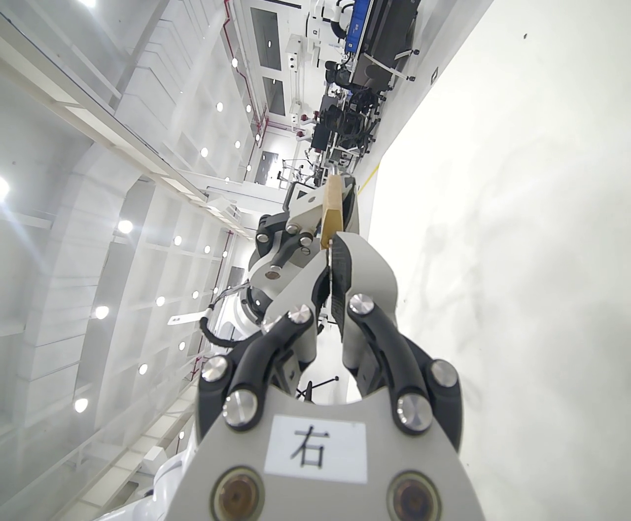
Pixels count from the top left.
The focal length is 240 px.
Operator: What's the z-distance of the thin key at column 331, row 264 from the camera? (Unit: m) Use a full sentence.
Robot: Looking through the camera, the thin key at column 331, row 264 is about 0.119 meters away.
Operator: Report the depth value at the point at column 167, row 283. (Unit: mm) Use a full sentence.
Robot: From where the picture was taken, the point at column 167, row 283 is about 4426 millimeters away.
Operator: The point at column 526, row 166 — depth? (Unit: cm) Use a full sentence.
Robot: In camera coordinates, the point at column 526, row 166 has a depth of 16.3 centimeters.
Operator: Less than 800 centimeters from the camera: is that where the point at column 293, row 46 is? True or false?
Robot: True
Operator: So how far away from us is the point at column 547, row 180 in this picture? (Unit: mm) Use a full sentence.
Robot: In camera coordinates, the point at column 547, row 180 has a depth of 145 millimeters.
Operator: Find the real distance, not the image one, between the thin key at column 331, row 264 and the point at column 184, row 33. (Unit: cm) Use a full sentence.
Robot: The segment joining the thin key at column 331, row 264 and the point at column 184, row 33 has a length of 528.7 centimeters.
